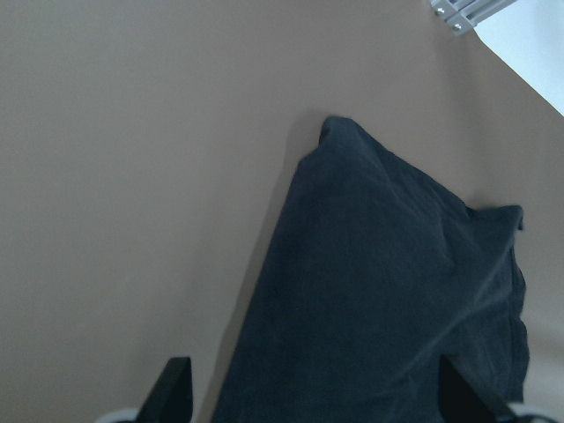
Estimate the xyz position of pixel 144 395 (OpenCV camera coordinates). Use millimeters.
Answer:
(-92, 120, 264)

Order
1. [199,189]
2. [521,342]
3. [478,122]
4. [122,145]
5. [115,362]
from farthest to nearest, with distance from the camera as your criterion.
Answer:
[478,122] → [521,342] → [199,189] → [122,145] → [115,362]

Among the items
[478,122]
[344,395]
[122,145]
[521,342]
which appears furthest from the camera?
[478,122]

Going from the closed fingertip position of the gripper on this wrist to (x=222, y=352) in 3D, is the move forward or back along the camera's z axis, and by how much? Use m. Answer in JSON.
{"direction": "forward", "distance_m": 0.136}

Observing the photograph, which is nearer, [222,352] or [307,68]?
[222,352]

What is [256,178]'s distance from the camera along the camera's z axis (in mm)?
335

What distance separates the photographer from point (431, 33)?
1.618ft

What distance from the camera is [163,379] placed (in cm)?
12.7

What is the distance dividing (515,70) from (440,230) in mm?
371

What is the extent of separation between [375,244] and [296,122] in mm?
132

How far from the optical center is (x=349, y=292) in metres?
0.353

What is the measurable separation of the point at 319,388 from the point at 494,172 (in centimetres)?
36.8

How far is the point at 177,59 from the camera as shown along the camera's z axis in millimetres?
314

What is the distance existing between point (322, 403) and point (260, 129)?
22.9 centimetres

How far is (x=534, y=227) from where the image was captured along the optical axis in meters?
0.560

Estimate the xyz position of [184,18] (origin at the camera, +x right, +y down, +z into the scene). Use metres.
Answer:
(-0.080, -0.152, 0.322)

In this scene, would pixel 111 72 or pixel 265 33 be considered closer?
pixel 111 72

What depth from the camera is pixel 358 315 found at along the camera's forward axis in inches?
14.09

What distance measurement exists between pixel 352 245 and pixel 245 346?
0.418 ft

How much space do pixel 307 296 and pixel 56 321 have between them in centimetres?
17.6

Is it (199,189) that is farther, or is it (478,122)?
(478,122)

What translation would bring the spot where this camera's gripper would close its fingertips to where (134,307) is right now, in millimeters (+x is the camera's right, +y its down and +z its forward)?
(-112, 5, 110)

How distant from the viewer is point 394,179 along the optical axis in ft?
1.341

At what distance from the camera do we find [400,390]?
0.376 metres

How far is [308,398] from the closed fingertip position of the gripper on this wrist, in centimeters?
18.3

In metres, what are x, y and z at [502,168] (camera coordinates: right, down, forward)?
(0.286, -0.056, 0.537)

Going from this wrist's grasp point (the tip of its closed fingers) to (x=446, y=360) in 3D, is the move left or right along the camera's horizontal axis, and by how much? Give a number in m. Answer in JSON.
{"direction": "right", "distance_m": 0.044}
